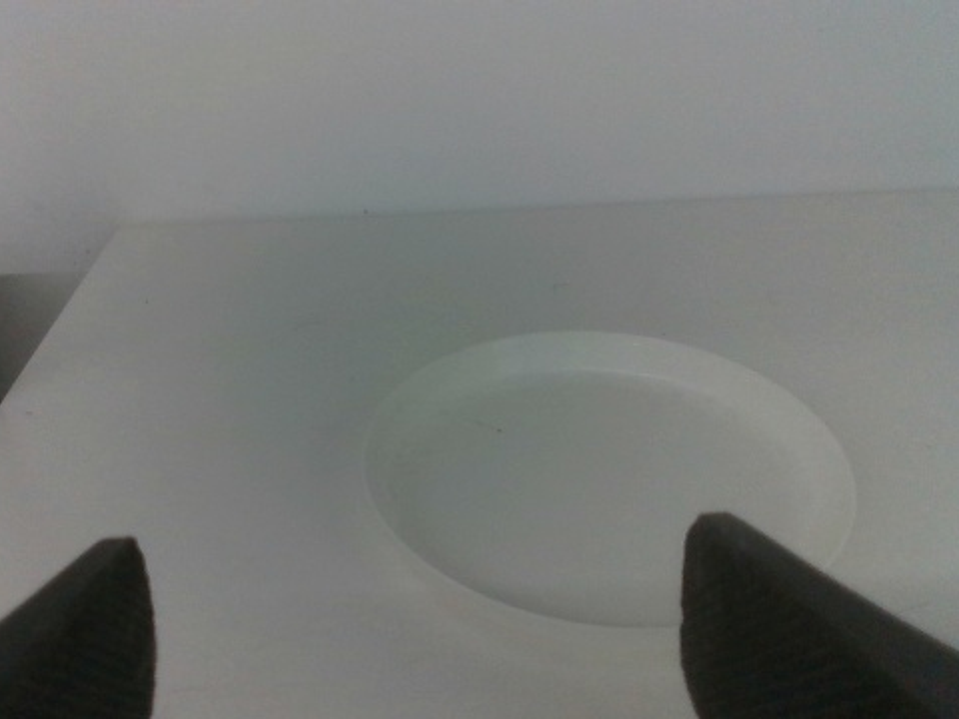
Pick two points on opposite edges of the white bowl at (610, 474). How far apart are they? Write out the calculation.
Real size ≈ 18.8 cm
Edges: (368, 479), (854, 479)
Size in the image = 854 - 368 = 486 px
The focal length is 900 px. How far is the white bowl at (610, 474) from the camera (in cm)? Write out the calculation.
Depth = focal length · real size / size in the image = 900 · 18.8 / 486 = 34.8 cm
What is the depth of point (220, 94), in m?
0.598
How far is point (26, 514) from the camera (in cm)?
37.6
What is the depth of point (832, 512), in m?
0.336
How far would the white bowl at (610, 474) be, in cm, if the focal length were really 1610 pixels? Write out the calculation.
Depth = focal length · real size / size in the image = 1610 · 18.8 / 486 = 62.3 cm
